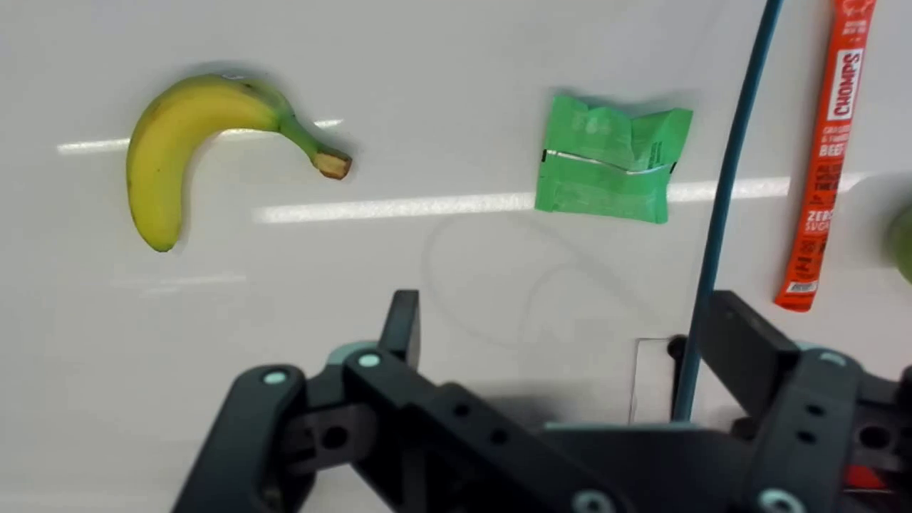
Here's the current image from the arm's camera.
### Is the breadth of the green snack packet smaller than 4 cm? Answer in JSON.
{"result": false}

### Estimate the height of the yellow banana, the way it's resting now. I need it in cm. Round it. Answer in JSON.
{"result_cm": 4}

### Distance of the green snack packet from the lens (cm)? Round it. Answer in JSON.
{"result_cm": 38}

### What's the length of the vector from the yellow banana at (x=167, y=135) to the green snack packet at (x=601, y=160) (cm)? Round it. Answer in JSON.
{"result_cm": 32}

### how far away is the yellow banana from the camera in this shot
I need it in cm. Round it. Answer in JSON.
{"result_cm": 39}

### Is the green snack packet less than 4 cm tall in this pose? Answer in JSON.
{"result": true}

